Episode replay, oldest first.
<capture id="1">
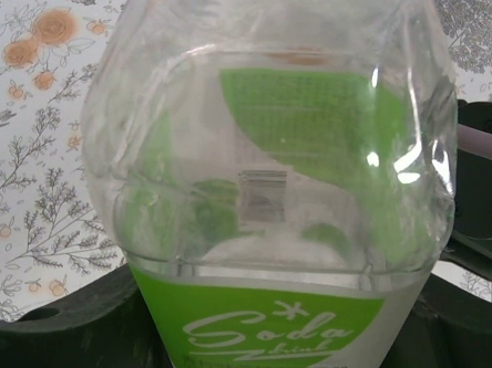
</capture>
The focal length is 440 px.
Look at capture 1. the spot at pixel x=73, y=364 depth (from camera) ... 6.2 cm
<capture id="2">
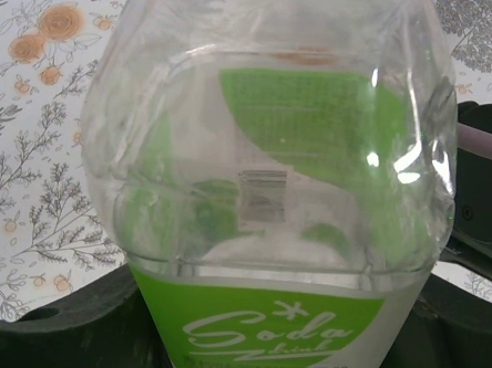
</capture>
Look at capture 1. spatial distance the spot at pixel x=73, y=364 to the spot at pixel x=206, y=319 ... 2.3 cm
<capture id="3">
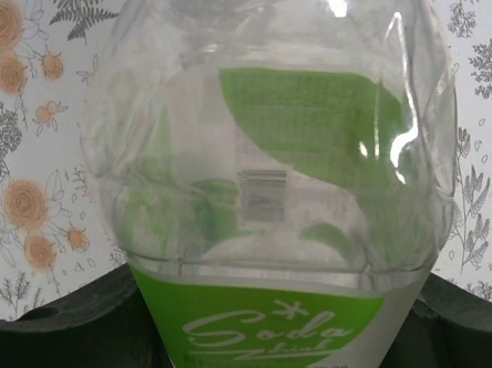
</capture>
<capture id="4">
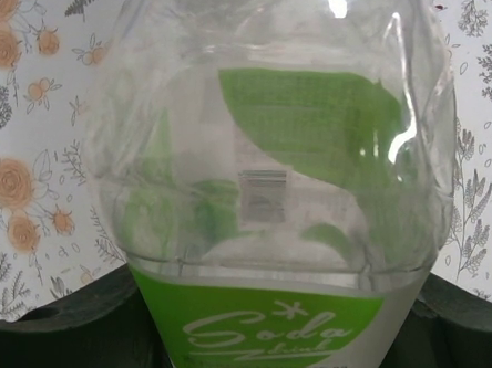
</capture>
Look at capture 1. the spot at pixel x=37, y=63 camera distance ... 42.5 cm
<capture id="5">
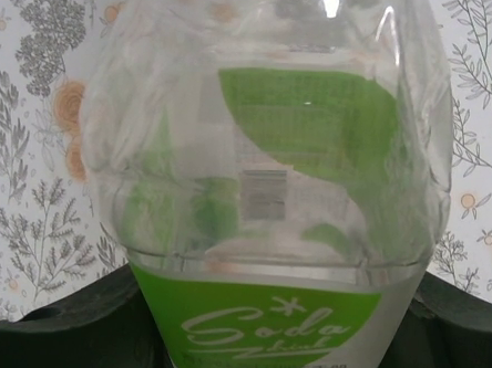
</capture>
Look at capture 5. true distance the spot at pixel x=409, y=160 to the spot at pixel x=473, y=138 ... 4.2 cm
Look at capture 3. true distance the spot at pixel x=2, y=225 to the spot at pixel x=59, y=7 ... 18.8 cm
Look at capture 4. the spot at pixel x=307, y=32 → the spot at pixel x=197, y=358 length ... 26.1 cm
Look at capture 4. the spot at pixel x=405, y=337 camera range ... 8.0 cm
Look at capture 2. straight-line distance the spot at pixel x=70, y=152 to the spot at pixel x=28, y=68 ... 9.7 cm
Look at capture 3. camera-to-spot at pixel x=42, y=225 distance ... 37.0 cm
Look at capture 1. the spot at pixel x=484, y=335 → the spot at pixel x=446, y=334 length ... 1.4 cm
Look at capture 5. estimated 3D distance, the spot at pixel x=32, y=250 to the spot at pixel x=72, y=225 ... 5.0 cm
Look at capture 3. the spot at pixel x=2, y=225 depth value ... 37.9 cm
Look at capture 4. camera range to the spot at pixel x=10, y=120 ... 35.2 cm
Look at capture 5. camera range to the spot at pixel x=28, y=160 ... 36.8 cm
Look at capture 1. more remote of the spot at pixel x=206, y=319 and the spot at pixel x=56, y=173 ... The spot at pixel x=56, y=173
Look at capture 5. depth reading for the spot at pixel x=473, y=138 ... 25.4 cm
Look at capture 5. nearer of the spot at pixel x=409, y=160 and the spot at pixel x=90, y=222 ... The spot at pixel x=409, y=160
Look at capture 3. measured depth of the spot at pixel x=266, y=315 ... 7.5 cm
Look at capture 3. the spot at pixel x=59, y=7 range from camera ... 34.1 cm
